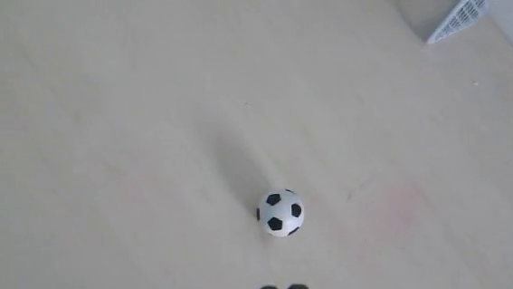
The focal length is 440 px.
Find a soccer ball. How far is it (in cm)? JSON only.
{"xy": [280, 210], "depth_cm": 31.2}
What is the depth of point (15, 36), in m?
0.337
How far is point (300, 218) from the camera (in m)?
0.320
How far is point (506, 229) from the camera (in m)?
0.410
